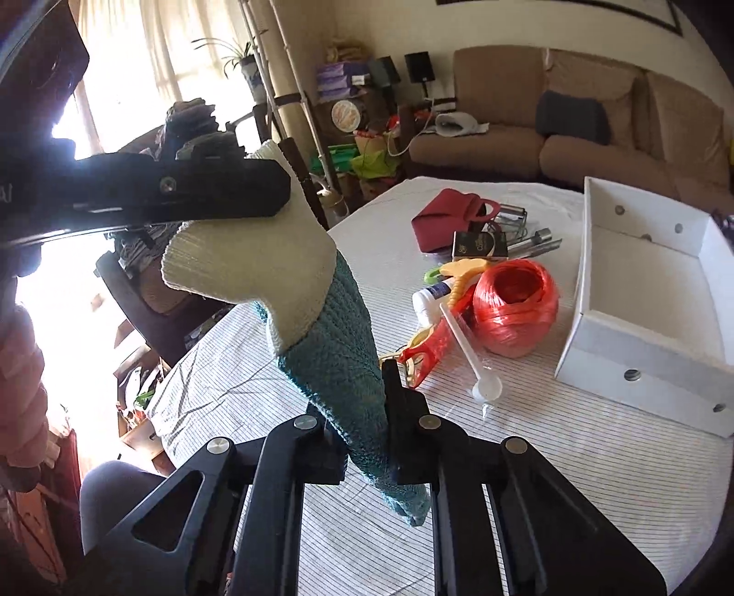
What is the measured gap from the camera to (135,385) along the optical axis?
0.75m

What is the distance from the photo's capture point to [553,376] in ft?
0.84

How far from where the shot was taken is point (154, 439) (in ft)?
2.19

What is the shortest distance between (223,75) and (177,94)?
0.945ft

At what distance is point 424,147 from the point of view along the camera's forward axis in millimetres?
1160

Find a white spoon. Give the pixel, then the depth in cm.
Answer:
[464,339], 27.0 cm

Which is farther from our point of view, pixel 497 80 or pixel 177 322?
pixel 497 80

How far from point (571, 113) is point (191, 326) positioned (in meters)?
1.86

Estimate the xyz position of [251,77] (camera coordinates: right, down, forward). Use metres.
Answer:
(-0.588, -1.131, 1.054)

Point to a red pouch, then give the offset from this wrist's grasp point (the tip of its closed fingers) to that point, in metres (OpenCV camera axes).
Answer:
(445, 216), offset (0.119, -0.154, 0.267)

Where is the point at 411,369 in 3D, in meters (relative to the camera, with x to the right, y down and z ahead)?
(0.049, 0.077, 0.286)

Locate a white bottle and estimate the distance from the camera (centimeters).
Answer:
(429, 298), 33.0 centimeters

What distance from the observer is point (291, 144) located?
978 millimetres

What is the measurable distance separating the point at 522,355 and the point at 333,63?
2.15 m

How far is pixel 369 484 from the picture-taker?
0.740 ft

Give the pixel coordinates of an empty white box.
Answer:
(642,372)

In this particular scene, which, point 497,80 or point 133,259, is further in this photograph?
point 497,80

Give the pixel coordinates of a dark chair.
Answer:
(294,161)

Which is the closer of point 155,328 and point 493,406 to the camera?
point 493,406

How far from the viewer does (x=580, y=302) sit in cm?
20.1

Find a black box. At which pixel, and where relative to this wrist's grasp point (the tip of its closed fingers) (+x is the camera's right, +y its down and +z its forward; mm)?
[480,245], offset (150, -102, 217)

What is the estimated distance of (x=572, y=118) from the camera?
86.4 cm

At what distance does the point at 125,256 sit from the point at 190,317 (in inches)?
13.28
